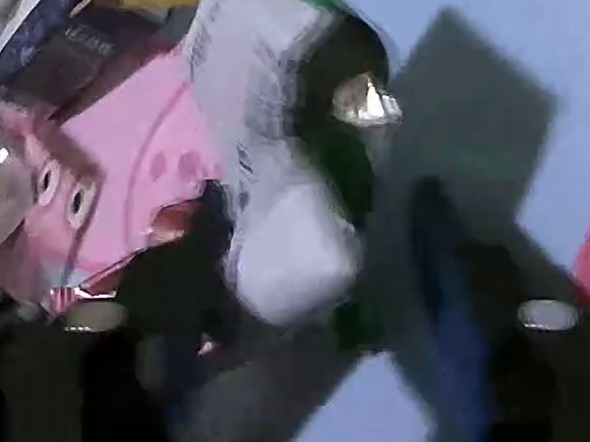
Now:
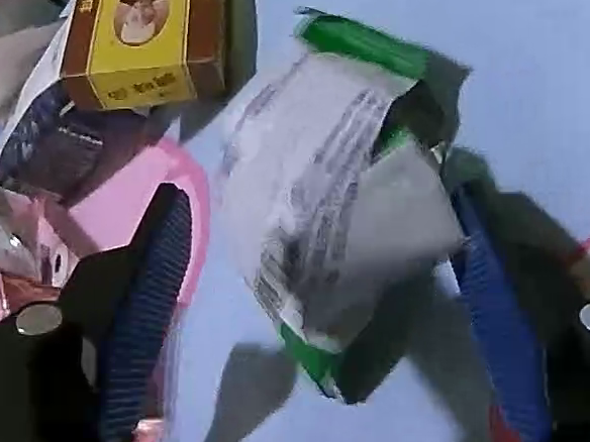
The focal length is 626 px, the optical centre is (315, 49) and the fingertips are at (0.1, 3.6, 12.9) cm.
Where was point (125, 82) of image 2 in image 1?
out of view
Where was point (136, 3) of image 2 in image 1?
out of view
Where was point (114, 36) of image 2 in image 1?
out of view
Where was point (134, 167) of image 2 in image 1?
[141, 78]
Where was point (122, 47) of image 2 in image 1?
out of view
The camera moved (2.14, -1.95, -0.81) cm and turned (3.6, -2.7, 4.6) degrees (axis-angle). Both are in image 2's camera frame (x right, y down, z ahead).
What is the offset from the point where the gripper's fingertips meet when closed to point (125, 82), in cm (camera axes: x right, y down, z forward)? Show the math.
Same point in image 1: out of view, so can't triangulate
Depth ~ 21.5 cm
Right of the camera ~ -6.7 cm
Down from the camera ~ 1.2 cm
From the fingertips = (right, down, depth) - fingertips = (-6.7, 1.2, 21.5) - (0.1, 3.6, 12.9) = (-6.8, -2.4, 8.6) cm
If I closed now, would that point be between the fingertips? no
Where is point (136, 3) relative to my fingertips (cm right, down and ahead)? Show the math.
Same point in image 1: out of view, so can't triangulate
Depth ~ 23.1 cm
Right of the camera ~ -6.8 cm
Down from the camera ~ -1.7 cm
From the fingertips = (right, down, depth) - fingertips = (-6.8, -1.7, 23.1) - (0.1, 3.6, 12.9) = (-6.9, -5.3, 10.2) cm
If I closed now, would that point be between the fingertips? no
